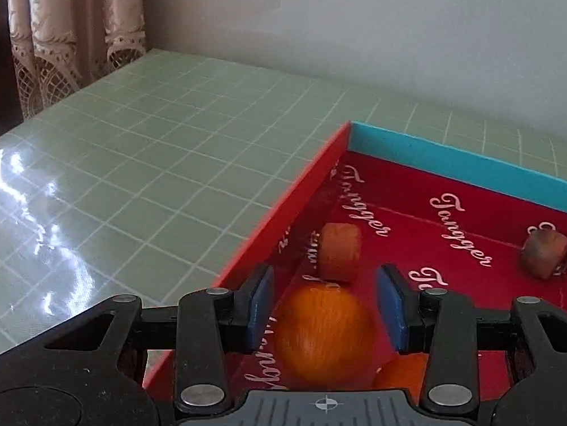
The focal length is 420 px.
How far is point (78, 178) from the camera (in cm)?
27.9
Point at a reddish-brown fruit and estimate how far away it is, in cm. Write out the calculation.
Location: (341, 239)
Edges: (317, 250), (360, 254)
Size in pixels = √((360 - 317)² + (254 - 250)²) = 43 px
Real size ≈ 2.2 cm
Depth = focal length × real size / size in pixels = 420 × 2.2 / 43 = 21.5 cm
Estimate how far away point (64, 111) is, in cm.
36.3
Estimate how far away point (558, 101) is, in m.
0.423
